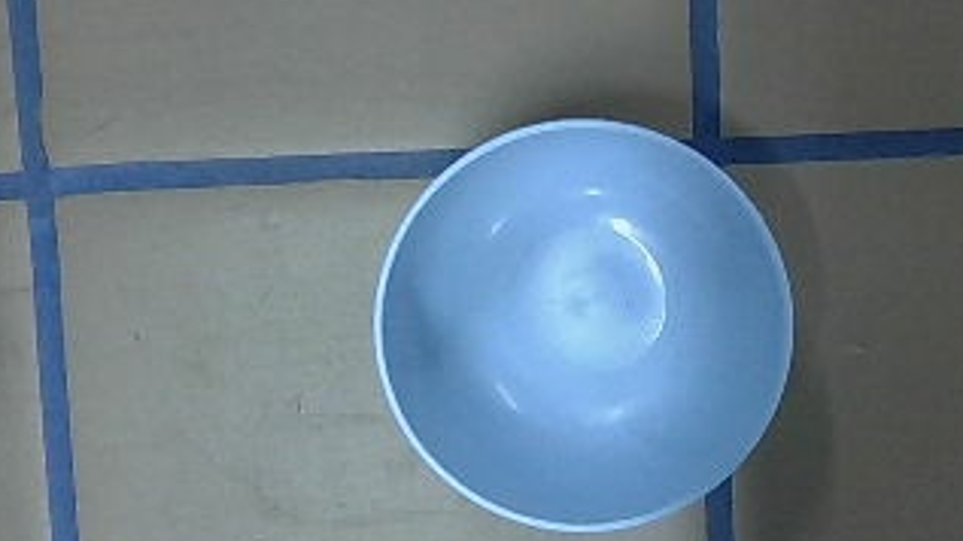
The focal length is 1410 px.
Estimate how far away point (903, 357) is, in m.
0.51
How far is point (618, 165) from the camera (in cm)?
48.6
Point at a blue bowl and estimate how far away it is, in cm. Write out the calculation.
Location: (584, 293)
Edges: (375, 326), (791, 326)
Apparent span = 791 - 375 = 416 px
True span ~ 13.9 cm
Distance from the camera = focal length * true span / apparent span = 1410 * 13.9 / 416 = 47.1 cm
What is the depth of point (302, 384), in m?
0.52
